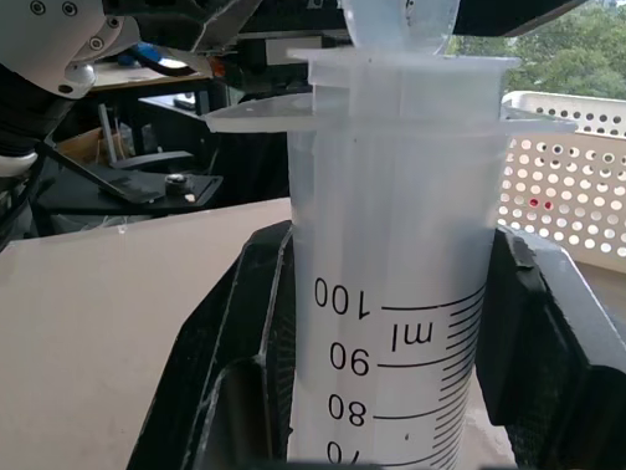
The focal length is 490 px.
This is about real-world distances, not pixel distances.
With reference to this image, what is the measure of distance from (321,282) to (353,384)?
1.8cm

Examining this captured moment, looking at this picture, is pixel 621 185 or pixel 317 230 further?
pixel 621 185

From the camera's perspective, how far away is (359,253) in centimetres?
7.6

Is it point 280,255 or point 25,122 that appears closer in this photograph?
point 280,255

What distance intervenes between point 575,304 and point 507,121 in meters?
0.028

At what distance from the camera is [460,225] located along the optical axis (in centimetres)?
7.5

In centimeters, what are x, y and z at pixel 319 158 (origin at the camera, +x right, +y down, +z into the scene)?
(0.1, -1.2, 7.5)

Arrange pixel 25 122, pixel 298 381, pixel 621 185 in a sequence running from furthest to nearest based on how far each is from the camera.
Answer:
pixel 621 185 → pixel 25 122 → pixel 298 381

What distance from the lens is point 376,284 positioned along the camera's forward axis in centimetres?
7.6

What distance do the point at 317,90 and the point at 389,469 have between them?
0.066m

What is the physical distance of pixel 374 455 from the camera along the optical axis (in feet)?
0.293

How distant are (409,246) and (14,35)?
207 mm

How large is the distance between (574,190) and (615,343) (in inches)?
15.75

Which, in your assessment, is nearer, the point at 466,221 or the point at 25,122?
the point at 466,221

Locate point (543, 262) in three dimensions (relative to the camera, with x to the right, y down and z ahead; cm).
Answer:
(3.6, 0.4, 7.6)

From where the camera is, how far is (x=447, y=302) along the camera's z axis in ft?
0.257

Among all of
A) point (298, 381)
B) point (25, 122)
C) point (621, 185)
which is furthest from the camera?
point (621, 185)

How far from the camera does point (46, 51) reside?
0.687ft

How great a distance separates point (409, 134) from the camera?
6.9 centimetres

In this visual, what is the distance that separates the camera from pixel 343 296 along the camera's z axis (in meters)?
0.079

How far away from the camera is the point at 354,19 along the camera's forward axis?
73mm

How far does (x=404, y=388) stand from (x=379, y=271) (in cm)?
2.2

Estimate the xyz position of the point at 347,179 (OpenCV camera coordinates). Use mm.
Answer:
(5, -8, 73)
